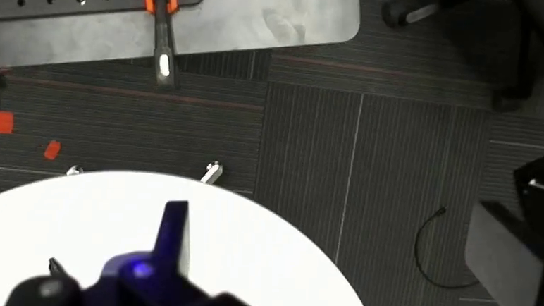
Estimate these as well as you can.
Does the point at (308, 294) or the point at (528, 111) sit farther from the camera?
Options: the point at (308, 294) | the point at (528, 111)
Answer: the point at (528, 111)
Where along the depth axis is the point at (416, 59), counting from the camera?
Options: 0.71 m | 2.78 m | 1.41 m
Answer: 1.41 m
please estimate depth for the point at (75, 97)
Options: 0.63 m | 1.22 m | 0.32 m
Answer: 1.22 m
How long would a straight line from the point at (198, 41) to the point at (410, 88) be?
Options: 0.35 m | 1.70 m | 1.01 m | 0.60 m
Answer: 1.01 m
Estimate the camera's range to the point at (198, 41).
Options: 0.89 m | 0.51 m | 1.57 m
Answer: 0.51 m
